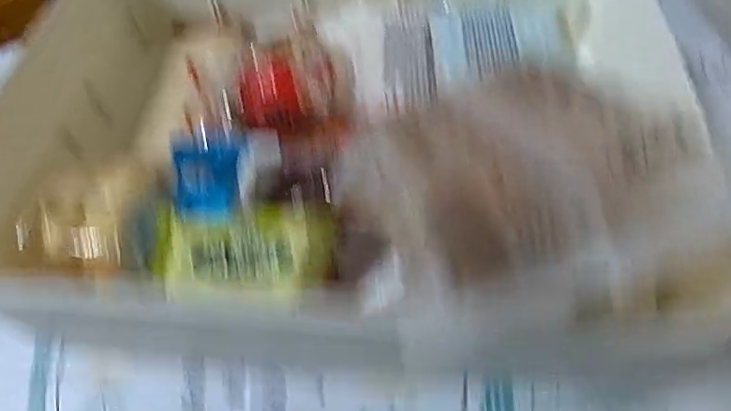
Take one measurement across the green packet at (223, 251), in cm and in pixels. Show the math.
Physical size ~ 7.4 cm
Edge pixels: (161, 251), (334, 251)
Size in pixels = 334 - 161 = 173 px
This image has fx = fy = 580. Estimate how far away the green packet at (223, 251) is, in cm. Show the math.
Depth = focal length * physical size / size in pixels = 580 * 7.4 / 173 = 24.8 cm
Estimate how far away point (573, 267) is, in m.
0.12
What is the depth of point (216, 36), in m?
0.34
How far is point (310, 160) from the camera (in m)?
0.24
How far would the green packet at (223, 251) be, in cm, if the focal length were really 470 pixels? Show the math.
Depth = focal length * physical size / size in pixels = 470 * 7.4 / 173 = 20.1 cm
